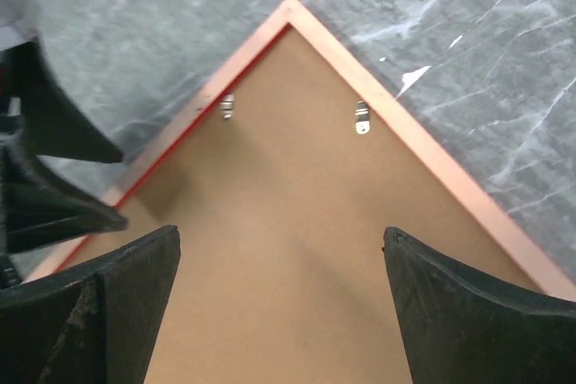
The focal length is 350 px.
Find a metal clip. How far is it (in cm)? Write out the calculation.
Position in the image: (361, 110)
Endpoints: (362, 102), (362, 134)
Apparent size = 134 − 102 = 32 px
True size ≈ 2.4 cm
Depth = focal length × true size ÷ apparent size = 350 × 2.4 ÷ 32 = 26.2 cm
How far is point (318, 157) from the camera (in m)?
0.266
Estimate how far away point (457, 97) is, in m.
0.246
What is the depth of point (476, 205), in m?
0.225
